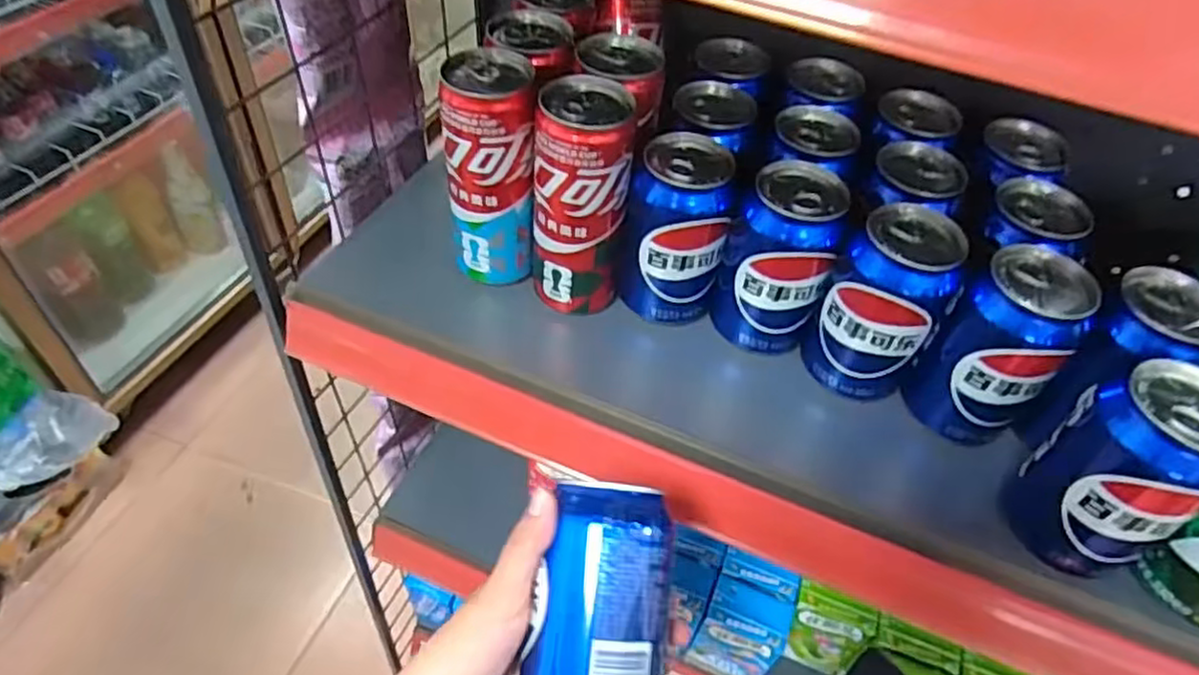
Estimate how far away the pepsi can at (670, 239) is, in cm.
45.1
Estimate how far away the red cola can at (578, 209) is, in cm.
43.8
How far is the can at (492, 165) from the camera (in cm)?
45.0
